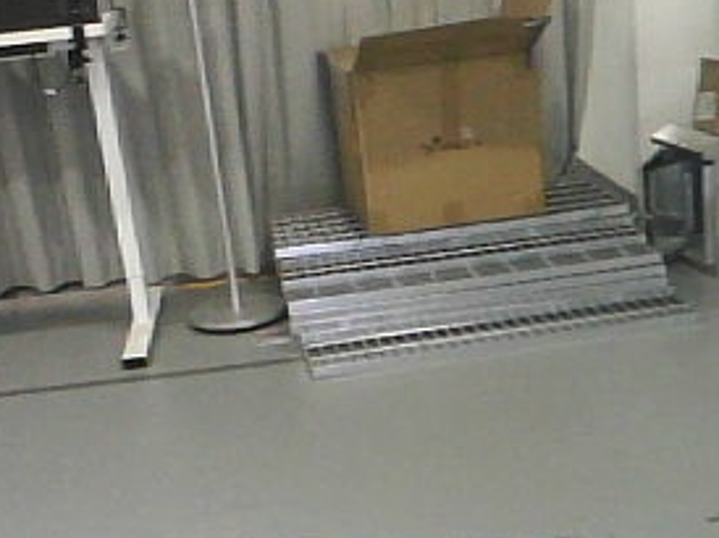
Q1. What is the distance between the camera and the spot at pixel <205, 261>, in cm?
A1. about 399.1 cm

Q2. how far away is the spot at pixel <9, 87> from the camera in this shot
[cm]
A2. about 379.5 cm

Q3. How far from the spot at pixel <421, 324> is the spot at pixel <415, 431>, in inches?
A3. about 23.7 in

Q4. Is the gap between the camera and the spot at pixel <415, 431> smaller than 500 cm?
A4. yes

